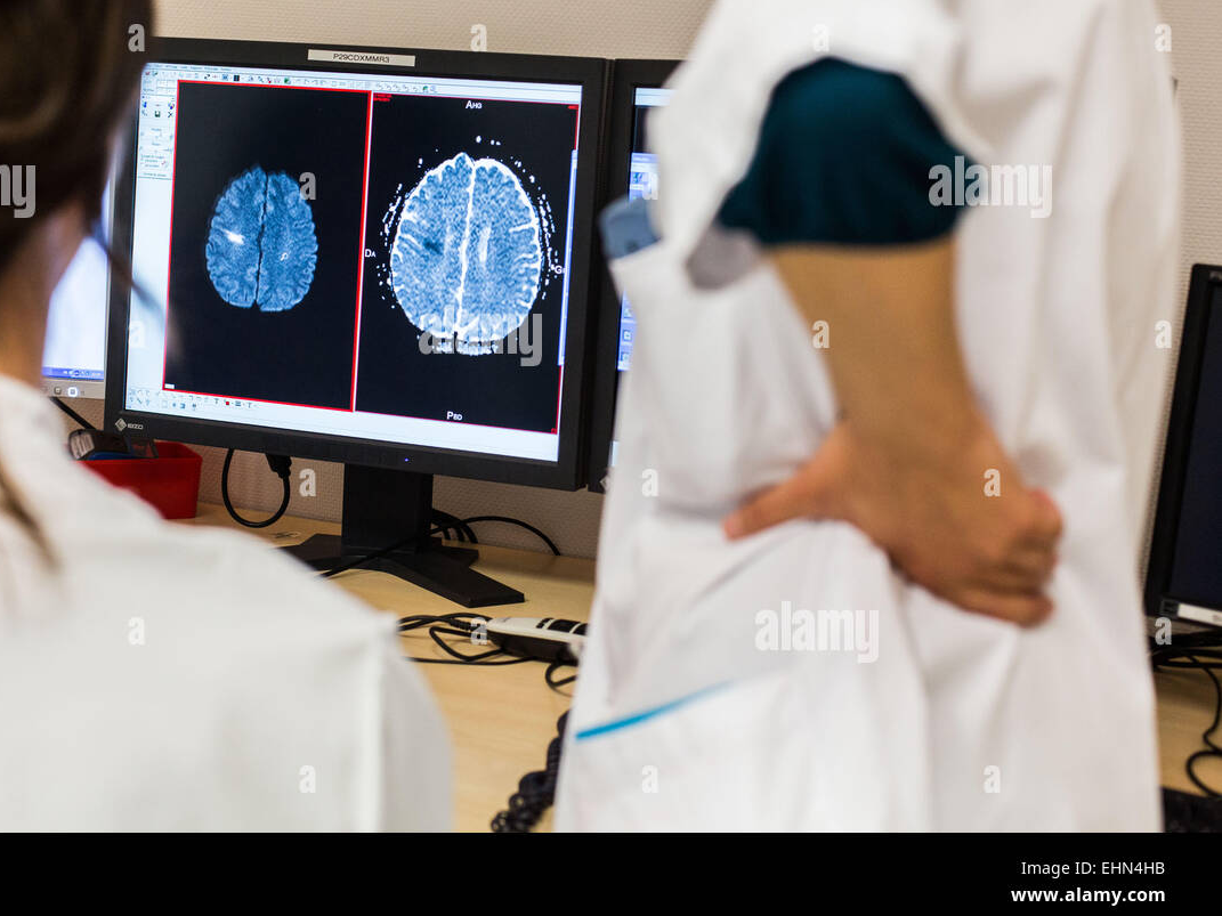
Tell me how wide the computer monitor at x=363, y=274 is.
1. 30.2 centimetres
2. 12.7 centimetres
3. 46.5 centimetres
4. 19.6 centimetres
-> 3
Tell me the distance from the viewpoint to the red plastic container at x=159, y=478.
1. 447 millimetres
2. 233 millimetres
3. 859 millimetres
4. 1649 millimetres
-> 4
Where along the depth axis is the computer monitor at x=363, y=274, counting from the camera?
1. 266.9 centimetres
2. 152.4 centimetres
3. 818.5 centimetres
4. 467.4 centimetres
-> 2
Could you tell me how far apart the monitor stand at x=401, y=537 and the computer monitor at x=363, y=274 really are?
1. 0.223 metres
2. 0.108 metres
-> 1
